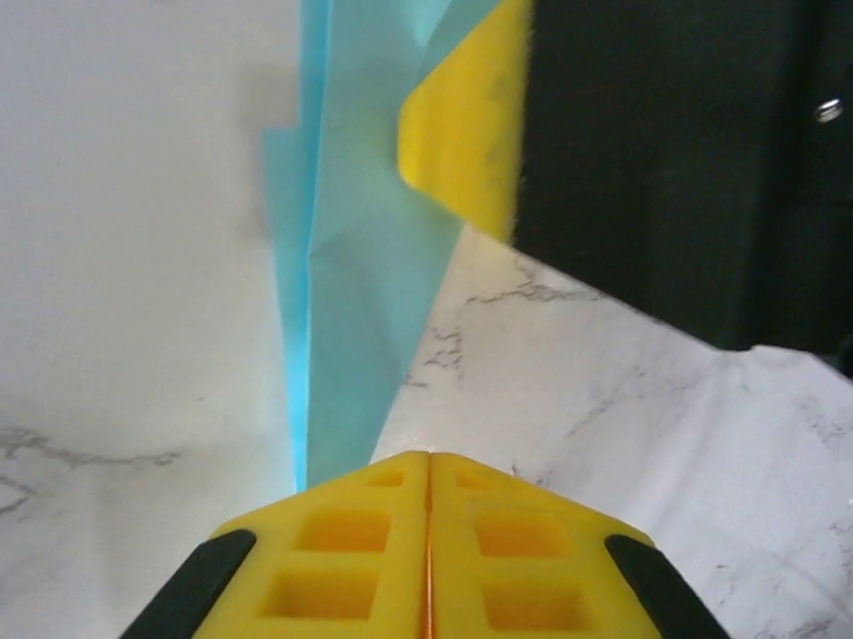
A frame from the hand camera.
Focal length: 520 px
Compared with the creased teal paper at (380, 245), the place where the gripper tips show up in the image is lower.
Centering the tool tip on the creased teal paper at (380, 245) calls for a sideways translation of 0.4 inches left.
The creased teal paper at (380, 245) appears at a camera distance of 4.2 inches.
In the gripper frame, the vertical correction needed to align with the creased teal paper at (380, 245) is 1.3 inches up.
